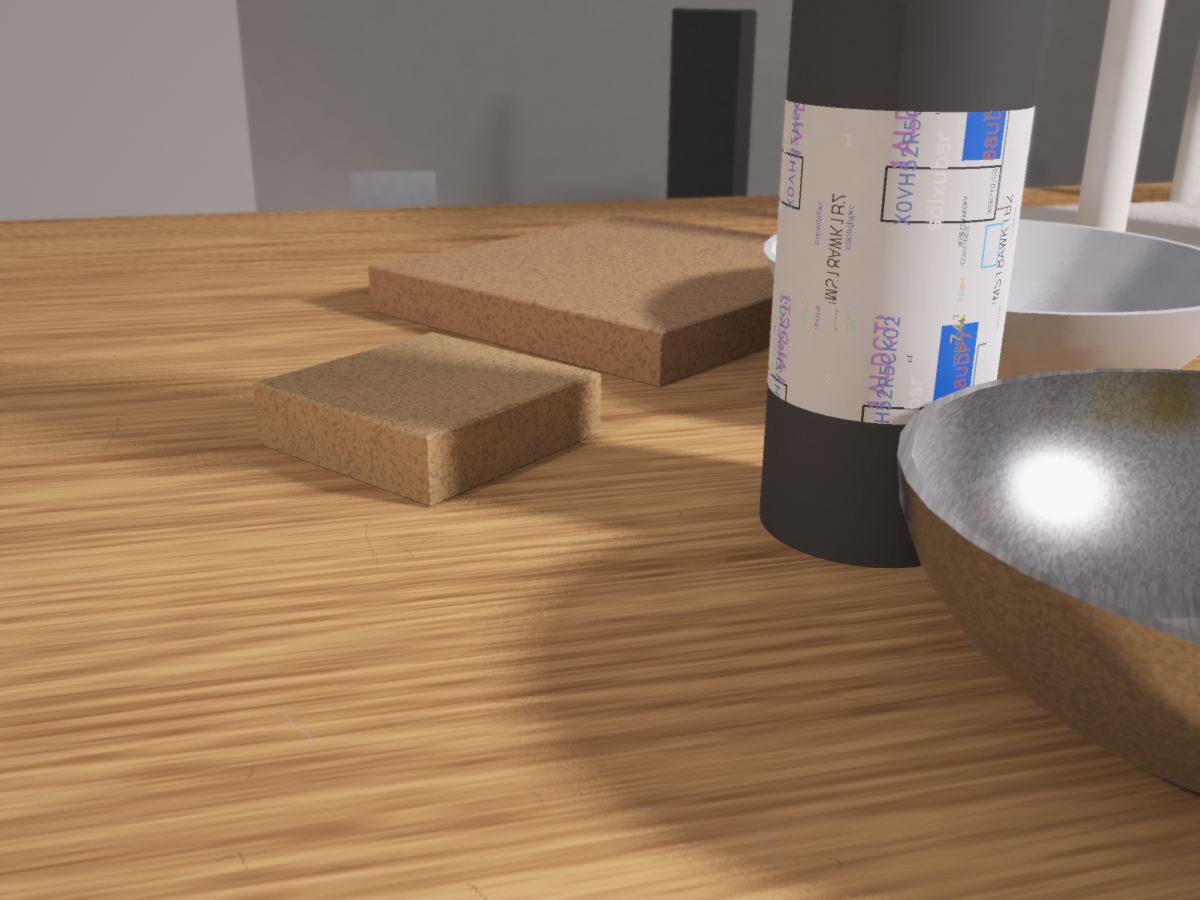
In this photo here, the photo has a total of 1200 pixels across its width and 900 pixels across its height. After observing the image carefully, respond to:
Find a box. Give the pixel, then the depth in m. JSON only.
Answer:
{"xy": [428, 414], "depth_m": 0.346}

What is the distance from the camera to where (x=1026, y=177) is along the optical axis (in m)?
3.509

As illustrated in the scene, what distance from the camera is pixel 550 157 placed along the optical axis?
14.580ft

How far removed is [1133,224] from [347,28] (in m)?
4.581

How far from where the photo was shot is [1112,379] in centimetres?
29.7

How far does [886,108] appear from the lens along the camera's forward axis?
10.38 inches

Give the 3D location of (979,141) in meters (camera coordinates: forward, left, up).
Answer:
(0.266, -0.087, 0.071)

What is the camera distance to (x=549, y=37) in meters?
4.288

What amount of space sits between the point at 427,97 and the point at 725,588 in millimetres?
4690

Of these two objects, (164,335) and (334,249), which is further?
(334,249)

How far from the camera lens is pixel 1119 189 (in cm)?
50.4

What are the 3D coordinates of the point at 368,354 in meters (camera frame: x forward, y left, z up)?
(0.404, 0.081, 0.033)

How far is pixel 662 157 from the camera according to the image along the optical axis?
4.176 m

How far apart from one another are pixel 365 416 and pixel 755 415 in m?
0.144

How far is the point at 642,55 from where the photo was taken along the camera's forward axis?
4.099 metres

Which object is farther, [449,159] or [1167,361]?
[449,159]

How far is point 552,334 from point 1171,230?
0.474 metres

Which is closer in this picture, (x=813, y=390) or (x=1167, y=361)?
(x=813, y=390)
